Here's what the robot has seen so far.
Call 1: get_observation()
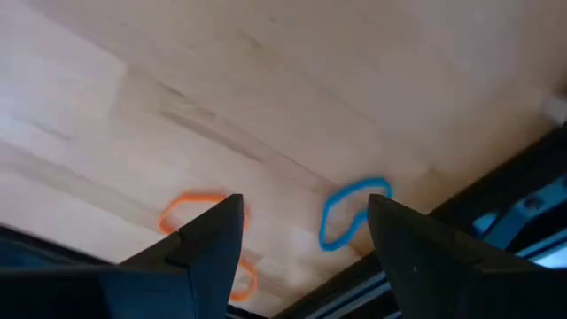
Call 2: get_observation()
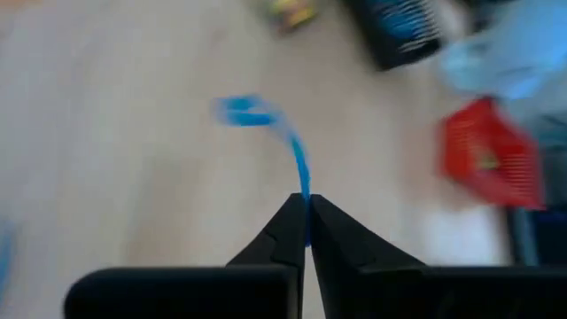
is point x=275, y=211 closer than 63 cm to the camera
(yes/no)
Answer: yes
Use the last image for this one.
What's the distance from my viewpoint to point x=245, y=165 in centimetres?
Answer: That's 25.2 cm.
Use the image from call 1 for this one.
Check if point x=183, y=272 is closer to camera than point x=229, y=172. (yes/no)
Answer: yes
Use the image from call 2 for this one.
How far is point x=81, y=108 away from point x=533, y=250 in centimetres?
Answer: Roughly 59.7 cm.
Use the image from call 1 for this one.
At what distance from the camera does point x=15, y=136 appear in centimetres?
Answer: About 17.4 cm from the camera.
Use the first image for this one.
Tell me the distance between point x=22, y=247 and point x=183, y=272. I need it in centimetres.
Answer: About 27.3 cm apart.
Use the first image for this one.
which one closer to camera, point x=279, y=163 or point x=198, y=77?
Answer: That's point x=198, y=77.
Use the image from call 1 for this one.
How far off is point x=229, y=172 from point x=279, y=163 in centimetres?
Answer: Approximately 3.3 cm.
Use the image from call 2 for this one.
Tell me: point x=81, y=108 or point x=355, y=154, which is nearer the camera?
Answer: That's point x=81, y=108.
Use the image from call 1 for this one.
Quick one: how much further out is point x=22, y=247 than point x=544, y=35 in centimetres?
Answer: Just about 10.8 cm.
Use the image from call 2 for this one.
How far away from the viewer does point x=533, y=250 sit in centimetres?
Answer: 43.3 cm, roughly.
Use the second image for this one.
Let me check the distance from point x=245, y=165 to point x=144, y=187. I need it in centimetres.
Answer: Best guess: 8.2 cm.
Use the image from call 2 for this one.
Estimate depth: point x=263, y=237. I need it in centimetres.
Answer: Around 7.1 cm.
